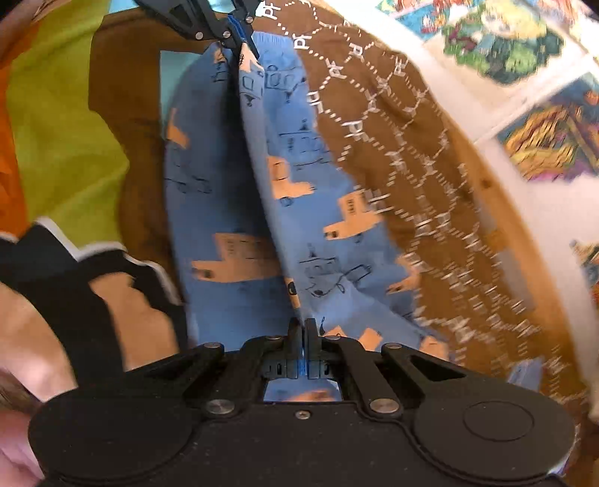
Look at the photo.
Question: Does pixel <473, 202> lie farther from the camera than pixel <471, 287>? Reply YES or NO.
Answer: YES

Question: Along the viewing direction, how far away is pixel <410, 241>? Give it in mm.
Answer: 360

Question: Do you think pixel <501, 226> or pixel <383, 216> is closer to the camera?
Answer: pixel <383, 216>

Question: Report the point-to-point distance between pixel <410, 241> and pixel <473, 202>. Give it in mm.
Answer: 245

